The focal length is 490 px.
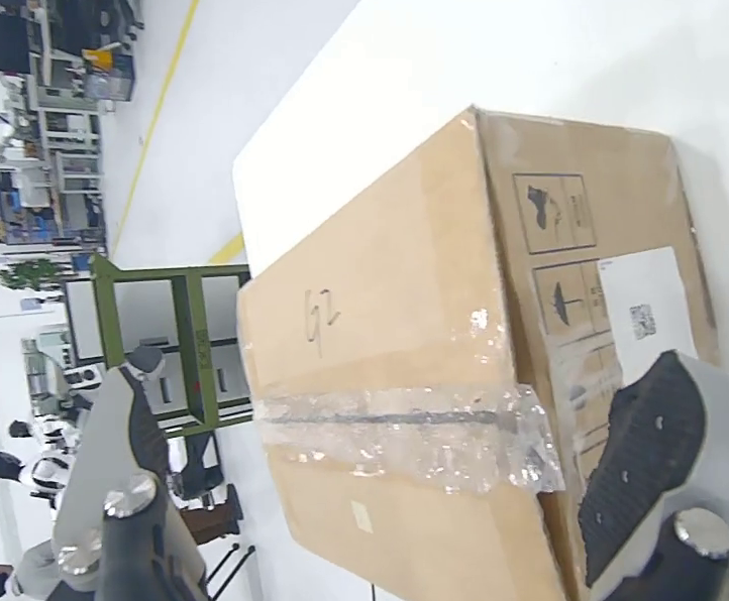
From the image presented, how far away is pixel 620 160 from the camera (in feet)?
0.767

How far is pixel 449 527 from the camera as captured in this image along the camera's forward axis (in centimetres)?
23.4

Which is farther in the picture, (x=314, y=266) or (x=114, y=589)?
(x=314, y=266)

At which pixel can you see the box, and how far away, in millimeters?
[457,357], 210 millimeters

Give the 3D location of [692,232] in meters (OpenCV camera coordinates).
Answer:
(0.184, -0.039, 0.265)

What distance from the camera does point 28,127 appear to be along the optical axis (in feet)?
16.563

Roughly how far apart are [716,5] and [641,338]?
0.607 feet

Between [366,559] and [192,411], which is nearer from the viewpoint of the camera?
[366,559]

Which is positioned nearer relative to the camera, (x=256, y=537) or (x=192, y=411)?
(x=192, y=411)

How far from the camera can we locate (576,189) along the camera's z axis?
0.211 m

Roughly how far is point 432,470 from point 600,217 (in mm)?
146

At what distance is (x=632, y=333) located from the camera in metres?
0.215

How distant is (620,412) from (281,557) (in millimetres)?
3134

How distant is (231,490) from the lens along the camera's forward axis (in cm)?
332.8

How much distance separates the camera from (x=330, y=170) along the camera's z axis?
614 millimetres

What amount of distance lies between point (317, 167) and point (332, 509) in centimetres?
44.2

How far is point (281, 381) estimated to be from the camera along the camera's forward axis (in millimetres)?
379

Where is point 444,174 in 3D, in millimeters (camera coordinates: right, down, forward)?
(32, -51, 205)
